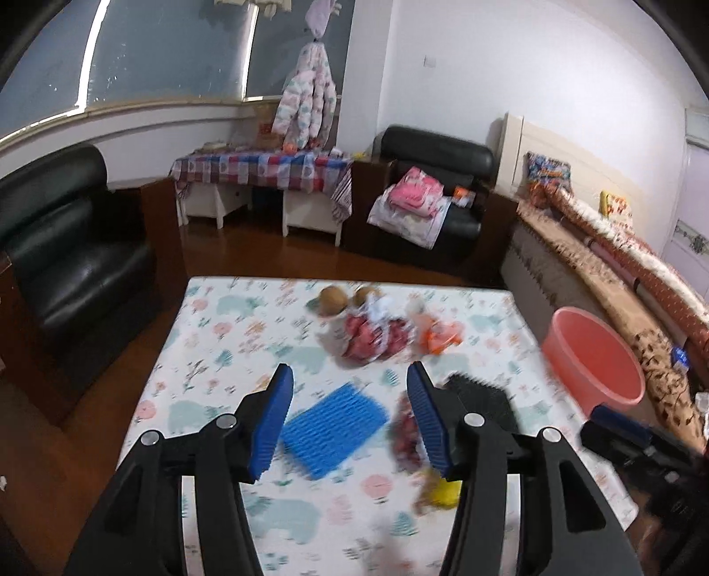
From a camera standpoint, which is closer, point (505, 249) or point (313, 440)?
point (313, 440)

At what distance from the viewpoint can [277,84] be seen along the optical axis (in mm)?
1720

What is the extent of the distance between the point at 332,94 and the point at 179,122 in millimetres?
1087

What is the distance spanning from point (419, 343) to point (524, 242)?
3.868ft

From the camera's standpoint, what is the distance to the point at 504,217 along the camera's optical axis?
1235 millimetres

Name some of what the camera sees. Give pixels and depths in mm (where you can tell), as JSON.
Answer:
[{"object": "black armchair", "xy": [75, 265]}, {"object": "flowered table", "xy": [231, 336], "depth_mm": 298}, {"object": "yellow wrapper", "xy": [438, 487], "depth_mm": 171}, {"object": "long patterned bench", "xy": [621, 275]}, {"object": "orange wrapper", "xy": [438, 334], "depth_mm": 302}, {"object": "pink bucket", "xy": [594, 359]}]

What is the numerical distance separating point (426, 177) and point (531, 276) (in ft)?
2.805

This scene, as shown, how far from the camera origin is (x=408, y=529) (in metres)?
0.151

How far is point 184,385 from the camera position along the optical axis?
0.230 metres

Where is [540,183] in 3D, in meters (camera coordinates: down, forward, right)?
(-0.765, 1.355, 1.235)

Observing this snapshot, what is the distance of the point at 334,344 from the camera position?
0.311m

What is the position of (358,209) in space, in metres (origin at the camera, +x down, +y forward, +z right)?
(-0.488, 1.424, 0.036)

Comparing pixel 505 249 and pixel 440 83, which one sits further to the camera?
pixel 440 83

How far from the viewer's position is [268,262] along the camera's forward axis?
1431mm

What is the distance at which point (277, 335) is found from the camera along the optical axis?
0.310 m

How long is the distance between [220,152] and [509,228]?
188.8 cm

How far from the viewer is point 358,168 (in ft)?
4.291

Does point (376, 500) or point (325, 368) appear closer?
point (376, 500)
